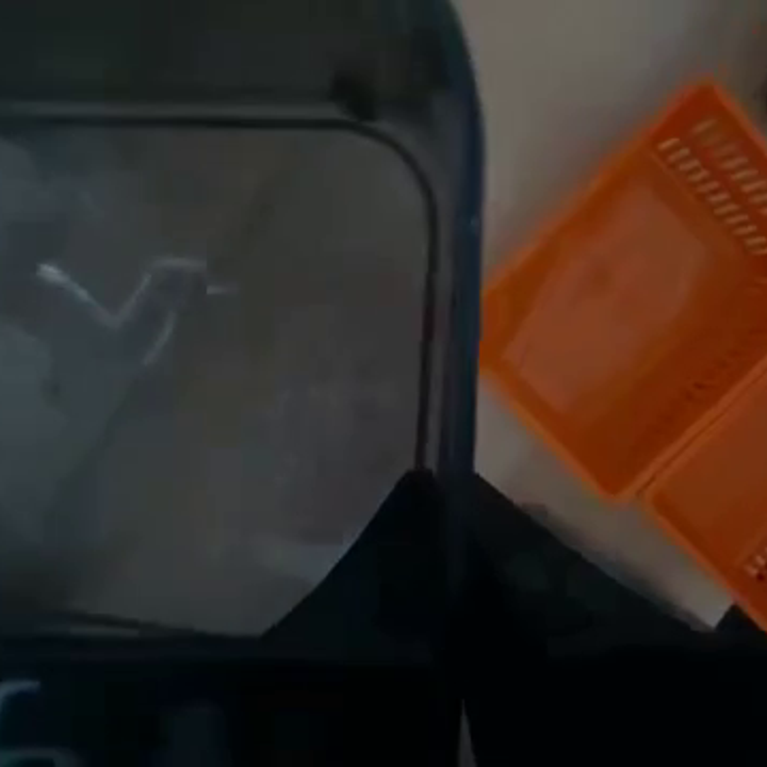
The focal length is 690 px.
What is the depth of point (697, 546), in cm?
32.9
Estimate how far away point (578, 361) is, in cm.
35.2
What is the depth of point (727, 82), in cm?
33.2
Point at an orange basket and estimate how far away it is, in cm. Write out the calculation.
Pixel: (691, 258)
Edges: (572, 205), (748, 379)
Size in pixels = sqrt((748 - 572)**2 + (379 - 205)**2) = 247 px
Real size ~ 11.5 cm
Depth = focal length * real size / size in pixels = 690 * 11.5 / 247 = 32.1 cm
